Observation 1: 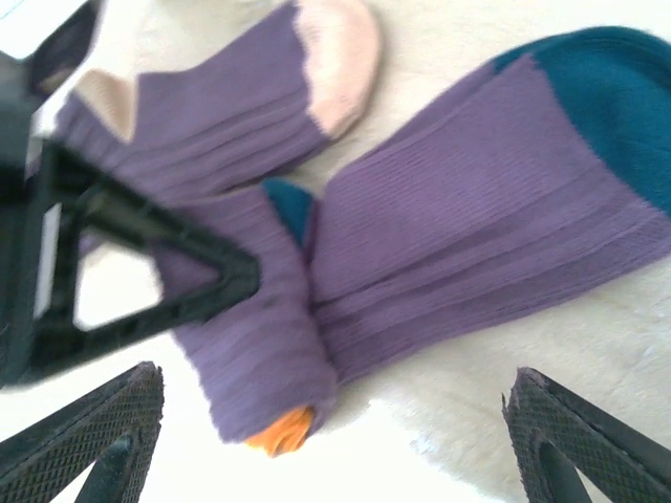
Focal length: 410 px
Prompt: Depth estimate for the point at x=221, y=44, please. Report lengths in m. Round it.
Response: 0.24 m

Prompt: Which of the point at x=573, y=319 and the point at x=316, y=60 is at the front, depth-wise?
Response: the point at x=573, y=319

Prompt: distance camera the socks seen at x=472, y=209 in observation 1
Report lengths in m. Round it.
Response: 0.14 m

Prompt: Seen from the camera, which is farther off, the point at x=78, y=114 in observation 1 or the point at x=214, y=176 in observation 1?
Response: the point at x=78, y=114 in observation 1

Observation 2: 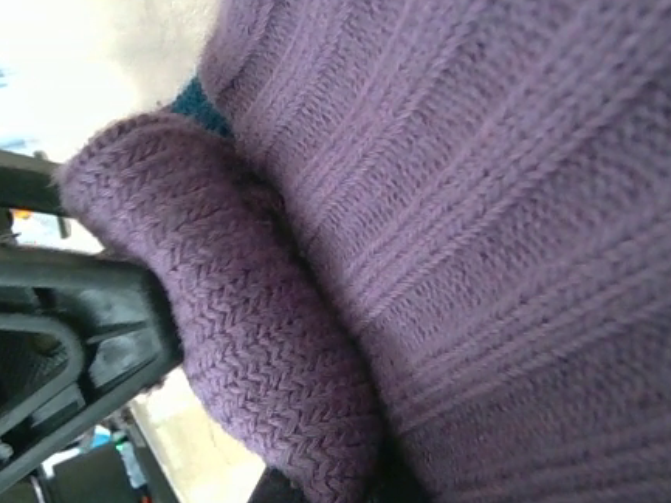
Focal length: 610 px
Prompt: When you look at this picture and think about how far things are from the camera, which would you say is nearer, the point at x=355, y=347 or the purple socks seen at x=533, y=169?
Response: the purple socks seen at x=533, y=169

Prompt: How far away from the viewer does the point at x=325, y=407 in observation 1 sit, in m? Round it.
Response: 0.14 m

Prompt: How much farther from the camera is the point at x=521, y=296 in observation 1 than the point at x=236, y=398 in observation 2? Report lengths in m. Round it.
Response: 0.06 m

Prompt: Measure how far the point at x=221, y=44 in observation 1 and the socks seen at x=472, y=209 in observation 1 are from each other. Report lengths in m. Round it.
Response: 0.18 m

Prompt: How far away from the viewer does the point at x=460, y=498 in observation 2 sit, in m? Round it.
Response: 0.08 m

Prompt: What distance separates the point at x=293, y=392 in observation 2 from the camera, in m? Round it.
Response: 0.08 m

